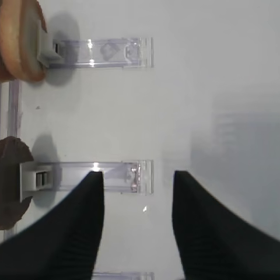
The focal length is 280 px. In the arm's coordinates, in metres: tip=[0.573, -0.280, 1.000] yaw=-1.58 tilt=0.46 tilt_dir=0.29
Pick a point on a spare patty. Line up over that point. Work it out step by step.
Spare patty: pixel (0, 184)
Spot straight below the gripper: (162, 163)
Error right in the image ~ -0.148 m
Error up in the image ~ -0.017 m
Image right, in the arm's axes = (cos(yaw), sin(yaw)) = (cos(-1.58), sin(-1.58)) = (-0.009, -1.000)
Image up, in the arm's axes = (-sin(yaw), cos(yaw)) = (1.000, -0.009)
Move = error right * image right + error up * image up = -0.148 * (-0.009, -1.000) + (-0.017) * (1.000, -0.009) = (-0.016, 0.148) m
New position = tip + move = (0.573, -0.280) + (-0.016, 0.148) = (0.557, -0.132) m
Distance to move = sqrt((-0.016)**2 + 0.148**2) = 0.149 m
Lined up before moving (within 0.02 m)? 0.149 >= 0.02, so no
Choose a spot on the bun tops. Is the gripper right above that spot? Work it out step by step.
Bun tops: pixel (6, 38)
Spot straight below the gripper: (162, 163)
Error right in the image ~ -0.137 m
Error up in the image ~ 0.116 m
Image right, in the arm's axes = (cos(yaw), sin(yaw)) = (cos(-1.58), sin(-1.58)) = (-0.009, -1.000)
Image up, in the arm's axes = (-sin(yaw), cos(yaw)) = (1.000, -0.009)
Move = error right * image right + error up * image up = -0.137 * (-0.009, -1.000) + 0.116 * (1.000, -0.009) = (0.117, 0.136) m
New position = tip + move = (0.573, -0.280) + (0.117, 0.136) = (0.690, -0.144) m
Distance to move = sqrt(0.117**2 + 0.136**2) = 0.179 m
Lined up (within 0.02 m)? 0.179 >= 0.02, so no
